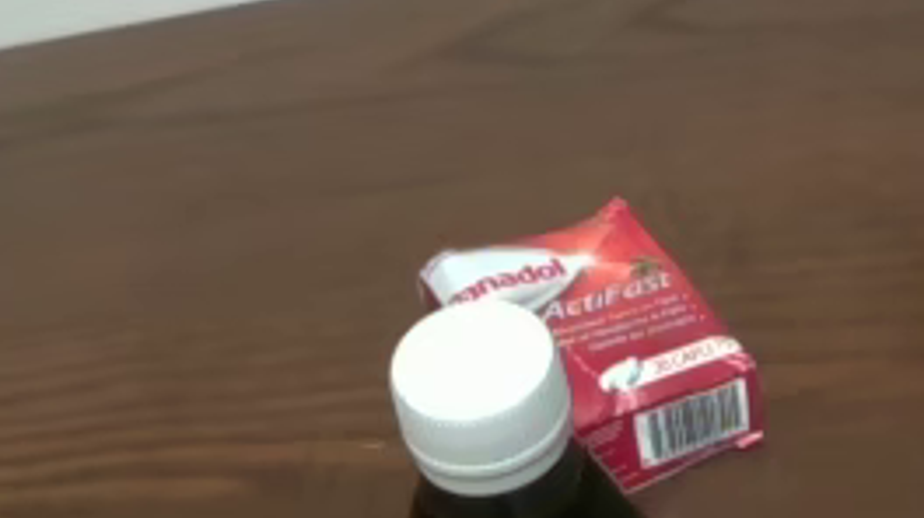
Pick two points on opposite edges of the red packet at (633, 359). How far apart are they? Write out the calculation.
Real size ≈ 8.3 cm
Endpoints: (518, 243), (723, 449)
Size in the image = √((723 − 518)² + (449 − 243)²) = 291 px
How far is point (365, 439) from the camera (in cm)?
34.0
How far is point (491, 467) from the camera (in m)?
0.19
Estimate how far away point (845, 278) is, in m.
0.36
